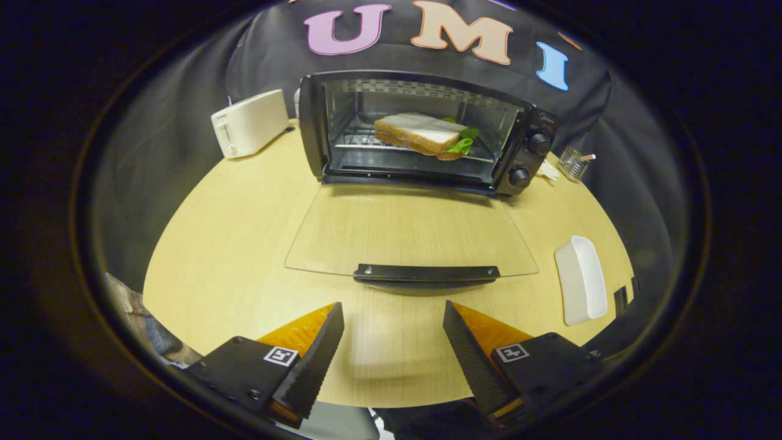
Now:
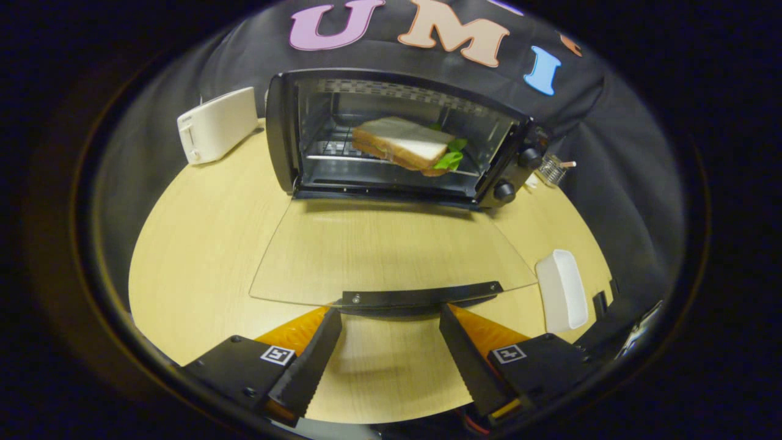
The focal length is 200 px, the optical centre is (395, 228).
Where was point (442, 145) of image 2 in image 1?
[455, 133]
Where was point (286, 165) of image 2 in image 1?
[317, 153]
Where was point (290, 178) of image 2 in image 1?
[320, 164]
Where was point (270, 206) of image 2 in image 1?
[300, 195]
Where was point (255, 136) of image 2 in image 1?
[287, 134]
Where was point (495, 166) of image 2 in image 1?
[507, 152]
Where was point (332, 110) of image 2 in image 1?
[356, 108]
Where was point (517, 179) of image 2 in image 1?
[530, 165]
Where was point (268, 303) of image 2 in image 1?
[290, 268]
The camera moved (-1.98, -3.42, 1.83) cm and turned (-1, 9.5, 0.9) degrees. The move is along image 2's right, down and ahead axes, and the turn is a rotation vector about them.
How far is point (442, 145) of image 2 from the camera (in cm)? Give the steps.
In image 1: (455, 133)
Lens distortion: too large to triangulate
Depth ≈ 22.4 cm
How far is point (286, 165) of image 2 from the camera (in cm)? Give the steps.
In image 1: (317, 153)
Lens distortion: too large to triangulate
Depth ≈ 19.4 cm
